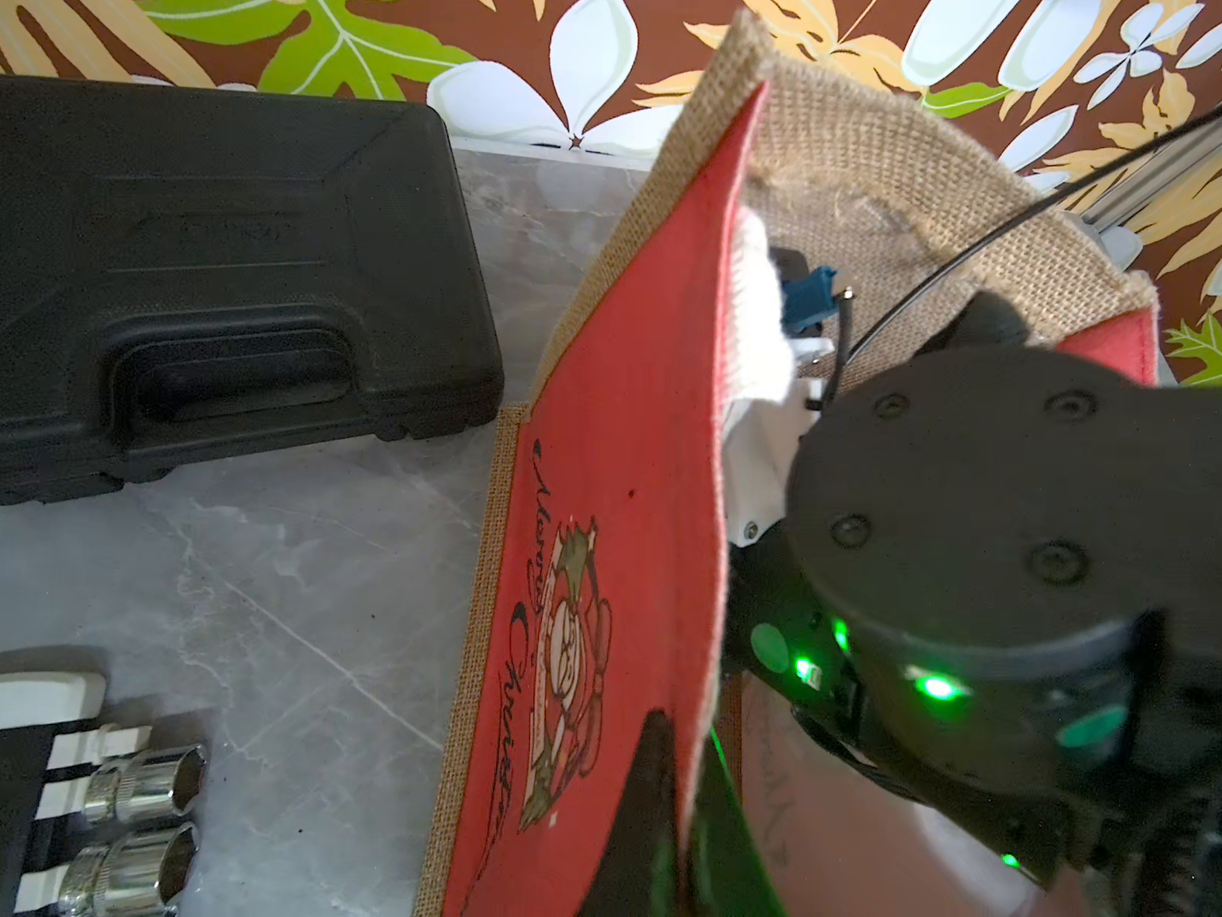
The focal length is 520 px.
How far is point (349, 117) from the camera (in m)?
0.296
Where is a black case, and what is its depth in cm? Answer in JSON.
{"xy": [214, 280], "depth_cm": 24.1}
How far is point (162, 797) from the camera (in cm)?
20.9
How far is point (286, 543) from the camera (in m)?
0.270
